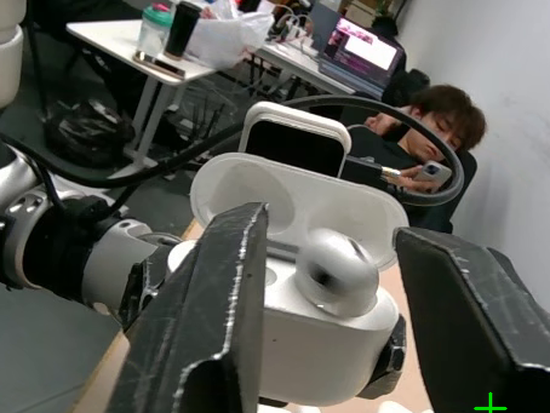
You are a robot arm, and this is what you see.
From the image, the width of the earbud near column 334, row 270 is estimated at 2.8 cm.
